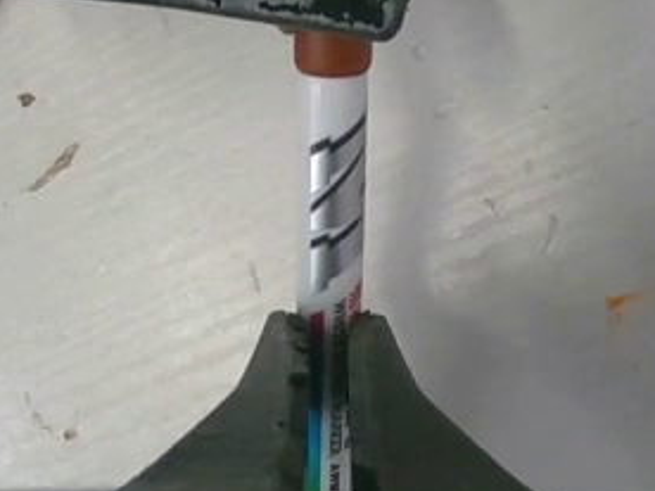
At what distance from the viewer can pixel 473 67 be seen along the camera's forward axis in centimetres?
17.2

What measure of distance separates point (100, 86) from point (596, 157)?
10.2 cm

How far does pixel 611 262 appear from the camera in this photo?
0.544 feet

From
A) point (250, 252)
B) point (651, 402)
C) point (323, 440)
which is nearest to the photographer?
point (323, 440)

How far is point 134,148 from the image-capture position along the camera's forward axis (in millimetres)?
192

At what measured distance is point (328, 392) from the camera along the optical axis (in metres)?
0.14

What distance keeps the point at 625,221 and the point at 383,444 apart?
90mm

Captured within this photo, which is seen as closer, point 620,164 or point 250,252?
point 620,164

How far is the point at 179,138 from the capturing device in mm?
190

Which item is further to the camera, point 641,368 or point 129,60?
point 129,60

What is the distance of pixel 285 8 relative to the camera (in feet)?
0.38

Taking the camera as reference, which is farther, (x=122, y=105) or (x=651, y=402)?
(x=122, y=105)

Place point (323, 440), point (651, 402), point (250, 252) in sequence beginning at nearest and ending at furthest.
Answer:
point (323, 440) → point (651, 402) → point (250, 252)

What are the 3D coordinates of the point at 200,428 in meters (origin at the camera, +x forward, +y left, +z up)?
(0.098, 0.013, -0.019)

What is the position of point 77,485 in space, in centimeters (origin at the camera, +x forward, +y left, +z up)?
(19.8, 5.3, -5.1)

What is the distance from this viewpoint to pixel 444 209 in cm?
17.4

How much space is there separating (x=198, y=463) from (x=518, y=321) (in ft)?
0.32

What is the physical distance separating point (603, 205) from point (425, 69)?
1.64 inches

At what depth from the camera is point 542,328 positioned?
170 mm

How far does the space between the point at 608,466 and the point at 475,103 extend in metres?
0.07

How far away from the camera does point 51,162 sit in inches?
7.81

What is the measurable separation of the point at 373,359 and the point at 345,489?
0.03 meters

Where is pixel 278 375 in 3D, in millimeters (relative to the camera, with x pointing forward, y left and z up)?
(114, 6, -16)
